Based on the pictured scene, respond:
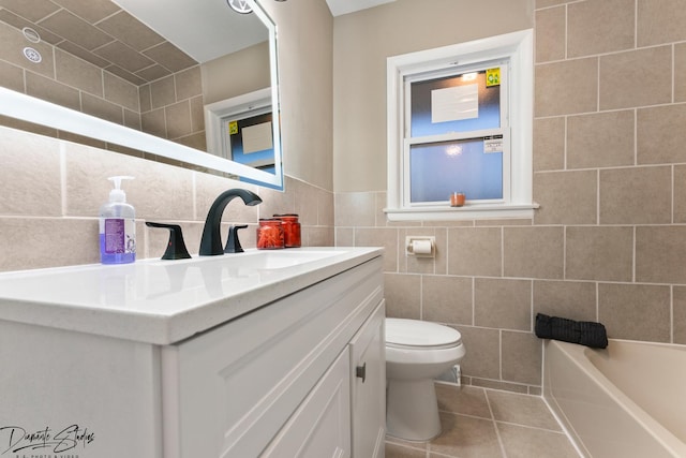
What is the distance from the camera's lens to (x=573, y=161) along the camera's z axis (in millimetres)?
1468

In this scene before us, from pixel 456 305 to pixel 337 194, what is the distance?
1012 mm

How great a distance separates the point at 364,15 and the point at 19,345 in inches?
86.5

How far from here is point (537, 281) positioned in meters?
1.53

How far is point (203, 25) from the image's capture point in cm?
91

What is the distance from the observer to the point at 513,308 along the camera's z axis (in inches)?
61.4

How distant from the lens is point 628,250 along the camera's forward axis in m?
1.41

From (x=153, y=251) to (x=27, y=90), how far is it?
0.39 m

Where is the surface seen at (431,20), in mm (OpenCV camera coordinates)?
(529, -1244, 1683)

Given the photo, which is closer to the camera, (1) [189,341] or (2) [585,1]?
(1) [189,341]

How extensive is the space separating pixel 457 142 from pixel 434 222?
524 millimetres

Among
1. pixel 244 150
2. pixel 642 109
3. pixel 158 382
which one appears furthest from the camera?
pixel 642 109

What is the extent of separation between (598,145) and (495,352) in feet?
4.00

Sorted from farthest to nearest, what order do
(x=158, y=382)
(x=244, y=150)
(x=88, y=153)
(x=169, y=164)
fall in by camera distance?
1. (x=244, y=150)
2. (x=169, y=164)
3. (x=88, y=153)
4. (x=158, y=382)

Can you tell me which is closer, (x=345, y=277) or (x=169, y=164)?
(x=345, y=277)

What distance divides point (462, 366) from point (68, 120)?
194 centimetres

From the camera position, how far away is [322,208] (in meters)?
1.73

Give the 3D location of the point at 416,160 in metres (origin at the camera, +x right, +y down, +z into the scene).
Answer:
(0.48, -0.45, 1.83)

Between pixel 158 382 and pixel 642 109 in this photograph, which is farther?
pixel 642 109

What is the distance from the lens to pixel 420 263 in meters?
1.72

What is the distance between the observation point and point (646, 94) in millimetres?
1367

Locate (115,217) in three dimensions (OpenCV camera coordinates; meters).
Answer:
(-0.49, -0.03, 0.61)

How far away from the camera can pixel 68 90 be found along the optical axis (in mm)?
584
